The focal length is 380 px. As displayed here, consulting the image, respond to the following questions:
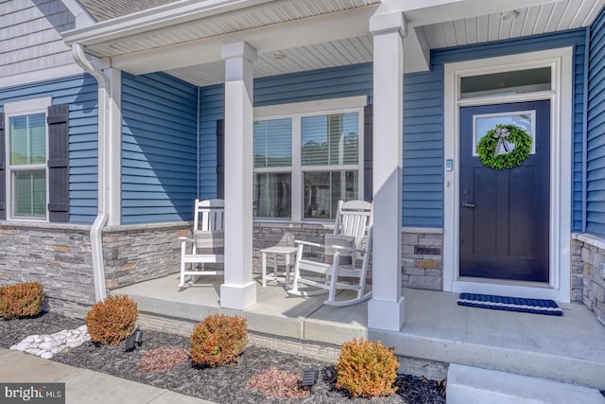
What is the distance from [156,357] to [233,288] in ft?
2.64

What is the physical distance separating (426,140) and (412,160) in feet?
0.80

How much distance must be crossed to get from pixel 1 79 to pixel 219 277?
3689mm

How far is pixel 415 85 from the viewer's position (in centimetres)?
394

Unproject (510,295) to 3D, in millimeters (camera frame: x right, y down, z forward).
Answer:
(1974, 886, 3564)

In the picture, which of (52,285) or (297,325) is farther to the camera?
(52,285)

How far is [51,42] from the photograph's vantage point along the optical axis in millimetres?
4344

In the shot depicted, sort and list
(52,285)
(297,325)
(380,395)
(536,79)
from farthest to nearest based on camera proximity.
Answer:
(52,285) > (536,79) > (297,325) > (380,395)

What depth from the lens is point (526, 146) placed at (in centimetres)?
355

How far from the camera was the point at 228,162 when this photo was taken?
3.29 metres

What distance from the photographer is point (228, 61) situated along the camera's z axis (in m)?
3.28

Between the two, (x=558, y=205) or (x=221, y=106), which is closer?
(x=558, y=205)

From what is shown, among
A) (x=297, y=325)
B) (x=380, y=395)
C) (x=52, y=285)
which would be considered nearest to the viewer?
(x=380, y=395)

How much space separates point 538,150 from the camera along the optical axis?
3553 millimetres

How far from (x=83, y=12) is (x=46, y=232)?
242 centimetres

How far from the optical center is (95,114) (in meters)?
4.04

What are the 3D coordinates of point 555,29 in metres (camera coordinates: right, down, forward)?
(2.26, -1.54, 3.36)

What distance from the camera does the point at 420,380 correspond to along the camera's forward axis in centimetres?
259

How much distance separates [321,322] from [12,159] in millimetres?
4399

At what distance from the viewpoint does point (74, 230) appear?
13.5 ft

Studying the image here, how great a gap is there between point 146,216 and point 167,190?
0.44 meters

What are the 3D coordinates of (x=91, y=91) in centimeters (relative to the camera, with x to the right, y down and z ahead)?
(-230, -121, 410)

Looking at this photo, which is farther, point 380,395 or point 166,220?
point 166,220
